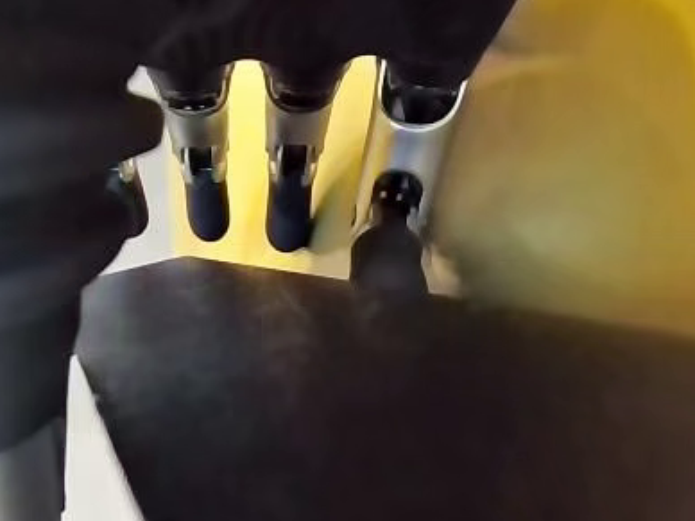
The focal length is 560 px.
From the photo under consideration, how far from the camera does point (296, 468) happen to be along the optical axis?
0.212 ft

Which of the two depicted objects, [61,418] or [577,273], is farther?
[577,273]

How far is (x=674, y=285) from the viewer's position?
0.365 feet

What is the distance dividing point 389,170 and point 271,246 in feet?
0.224

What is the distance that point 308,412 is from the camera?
0.241 feet

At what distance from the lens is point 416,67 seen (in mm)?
94

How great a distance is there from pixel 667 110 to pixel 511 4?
0.043 meters

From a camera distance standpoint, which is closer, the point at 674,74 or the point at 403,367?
the point at 403,367

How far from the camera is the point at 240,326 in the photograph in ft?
0.325

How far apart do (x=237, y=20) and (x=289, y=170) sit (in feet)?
0.211

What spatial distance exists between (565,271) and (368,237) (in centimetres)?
4.0

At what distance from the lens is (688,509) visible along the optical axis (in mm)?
67

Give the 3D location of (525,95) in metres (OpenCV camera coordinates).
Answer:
(0.035, -0.033, 0.127)

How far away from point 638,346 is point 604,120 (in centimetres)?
4.4

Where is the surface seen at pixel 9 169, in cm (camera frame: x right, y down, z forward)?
(-2.8, -0.8, 4.5)

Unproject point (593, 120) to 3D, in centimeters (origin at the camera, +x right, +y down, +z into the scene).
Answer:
(4.5, -2.6, 11.9)

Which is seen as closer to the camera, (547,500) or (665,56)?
(547,500)

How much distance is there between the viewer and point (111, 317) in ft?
0.379

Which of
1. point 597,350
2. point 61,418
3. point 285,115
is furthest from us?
point 285,115

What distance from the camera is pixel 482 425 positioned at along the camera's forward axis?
0.239ft

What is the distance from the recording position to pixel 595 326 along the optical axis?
106mm

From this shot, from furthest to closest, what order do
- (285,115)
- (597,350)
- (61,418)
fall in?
1. (285,115)
2. (597,350)
3. (61,418)
